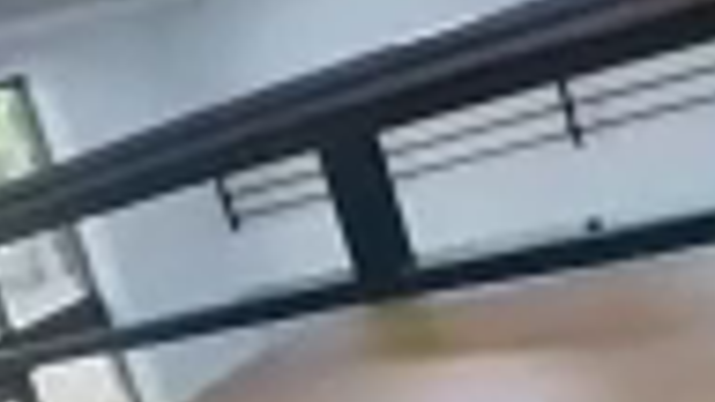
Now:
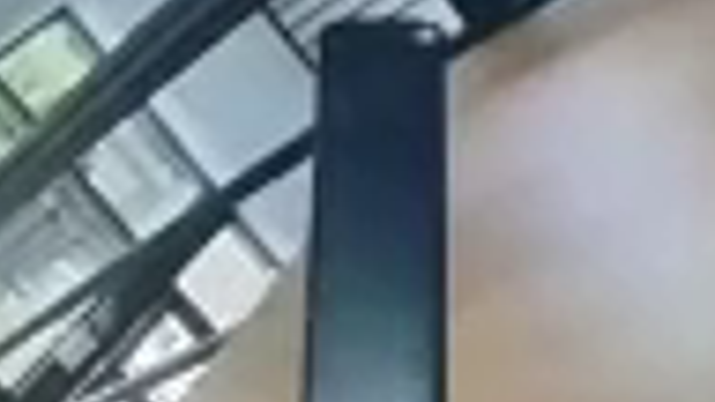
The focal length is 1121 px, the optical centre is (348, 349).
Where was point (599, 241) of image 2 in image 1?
out of view
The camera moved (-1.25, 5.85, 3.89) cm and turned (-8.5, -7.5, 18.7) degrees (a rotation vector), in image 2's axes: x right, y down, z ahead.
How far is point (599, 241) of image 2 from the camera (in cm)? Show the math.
In image 1: out of view, so can't triangulate
Depth: about 47.0 cm
